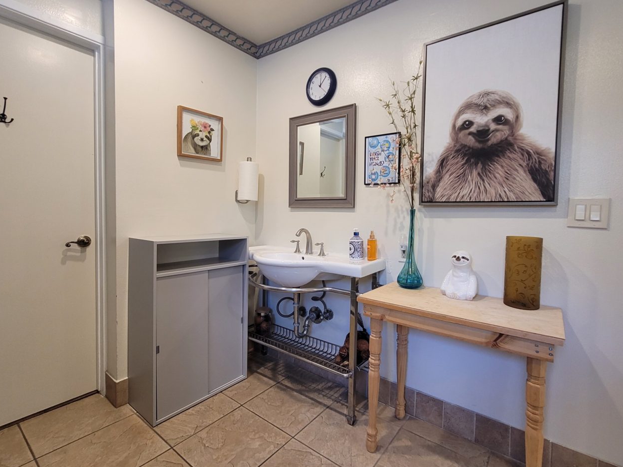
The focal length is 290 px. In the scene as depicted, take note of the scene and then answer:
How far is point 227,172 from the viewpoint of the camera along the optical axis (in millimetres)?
2192

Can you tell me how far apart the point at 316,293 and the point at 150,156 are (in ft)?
4.49

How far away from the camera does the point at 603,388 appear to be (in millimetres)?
1141

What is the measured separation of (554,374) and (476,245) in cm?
64

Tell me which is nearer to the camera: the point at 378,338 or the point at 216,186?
the point at 378,338

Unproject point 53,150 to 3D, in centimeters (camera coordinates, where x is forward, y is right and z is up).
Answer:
(163, -141, 46)

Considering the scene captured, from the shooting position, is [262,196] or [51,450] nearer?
[51,450]

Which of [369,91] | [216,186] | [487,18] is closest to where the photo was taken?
[487,18]

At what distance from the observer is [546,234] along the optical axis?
1.23 m

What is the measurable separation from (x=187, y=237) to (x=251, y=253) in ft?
1.32

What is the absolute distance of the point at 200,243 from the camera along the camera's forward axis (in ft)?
6.78

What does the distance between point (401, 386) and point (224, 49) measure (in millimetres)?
2533

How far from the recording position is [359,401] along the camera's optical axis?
69.7 inches

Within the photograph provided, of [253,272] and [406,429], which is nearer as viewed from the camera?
[406,429]

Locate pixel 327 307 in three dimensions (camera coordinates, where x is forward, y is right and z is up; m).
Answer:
(1.99, 0.11, -0.50)

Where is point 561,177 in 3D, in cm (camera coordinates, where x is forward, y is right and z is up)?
(119, 108, 24)

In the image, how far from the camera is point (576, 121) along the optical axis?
1.15m

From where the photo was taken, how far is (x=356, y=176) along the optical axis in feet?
5.91

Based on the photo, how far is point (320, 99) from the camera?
1937mm

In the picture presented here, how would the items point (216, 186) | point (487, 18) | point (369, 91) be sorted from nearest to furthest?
point (487, 18), point (369, 91), point (216, 186)

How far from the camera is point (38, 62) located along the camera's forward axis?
1.58 m

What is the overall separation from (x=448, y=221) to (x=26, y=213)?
2.22 meters

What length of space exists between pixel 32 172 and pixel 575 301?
2.69 m
